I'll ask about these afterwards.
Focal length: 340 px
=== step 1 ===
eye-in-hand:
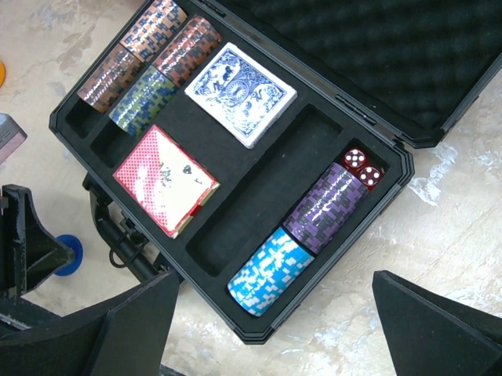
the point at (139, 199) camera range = 32.8 cm
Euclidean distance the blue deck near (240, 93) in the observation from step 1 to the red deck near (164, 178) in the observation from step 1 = 10.5 cm
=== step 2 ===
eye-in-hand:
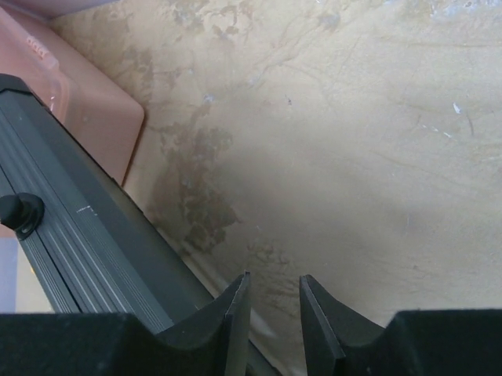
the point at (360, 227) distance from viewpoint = 28.2 cm
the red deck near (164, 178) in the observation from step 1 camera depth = 32.3 cm
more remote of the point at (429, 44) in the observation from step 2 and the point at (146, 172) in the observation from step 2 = the point at (146, 172) in the observation from step 2
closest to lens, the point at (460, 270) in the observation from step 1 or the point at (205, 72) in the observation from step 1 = the point at (460, 270) in the observation from step 1
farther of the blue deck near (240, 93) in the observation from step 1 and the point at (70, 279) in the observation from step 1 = the point at (70, 279) in the observation from step 1
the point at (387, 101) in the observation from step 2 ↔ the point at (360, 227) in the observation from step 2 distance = 10.5 cm
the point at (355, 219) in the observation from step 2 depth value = 28.4 cm
